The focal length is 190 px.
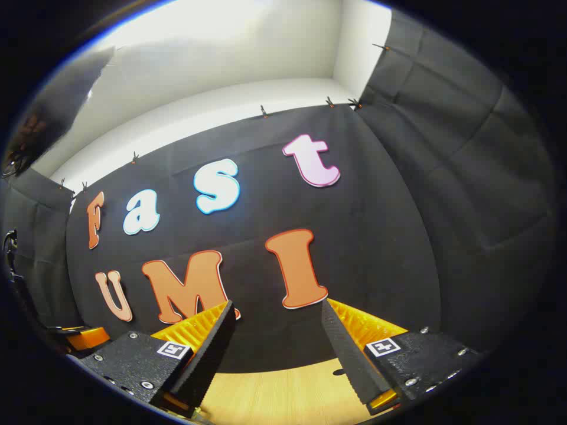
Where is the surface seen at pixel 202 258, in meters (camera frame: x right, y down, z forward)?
(-0.265, 0.170, 0.569)

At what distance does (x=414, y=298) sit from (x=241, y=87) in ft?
5.27

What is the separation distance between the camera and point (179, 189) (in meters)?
0.66

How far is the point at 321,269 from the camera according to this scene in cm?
57.6

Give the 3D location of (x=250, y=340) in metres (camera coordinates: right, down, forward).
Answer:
(-0.105, 0.490, 0.501)

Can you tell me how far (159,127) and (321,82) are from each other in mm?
1242

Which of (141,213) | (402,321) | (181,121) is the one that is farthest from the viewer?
(181,121)

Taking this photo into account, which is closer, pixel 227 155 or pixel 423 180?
pixel 423 180

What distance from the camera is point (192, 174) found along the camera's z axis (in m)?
0.68

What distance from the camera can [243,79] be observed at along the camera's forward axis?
3.362ft

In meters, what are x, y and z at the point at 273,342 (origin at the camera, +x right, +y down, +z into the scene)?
(-0.026, 0.498, 0.502)

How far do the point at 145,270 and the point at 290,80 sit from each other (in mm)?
1615

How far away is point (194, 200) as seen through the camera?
64.5cm

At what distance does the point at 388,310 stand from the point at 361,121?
0.89 m

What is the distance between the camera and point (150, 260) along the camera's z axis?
1.844 ft

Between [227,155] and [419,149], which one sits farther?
[227,155]

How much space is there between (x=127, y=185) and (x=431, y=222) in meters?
1.21

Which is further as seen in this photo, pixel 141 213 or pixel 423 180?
pixel 141 213

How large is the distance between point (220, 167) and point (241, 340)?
2.388 ft

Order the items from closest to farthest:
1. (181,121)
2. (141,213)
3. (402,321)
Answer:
(402,321) → (141,213) → (181,121)

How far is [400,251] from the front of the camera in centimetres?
56.8

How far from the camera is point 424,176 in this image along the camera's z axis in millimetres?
506

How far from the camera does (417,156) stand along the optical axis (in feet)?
1.71
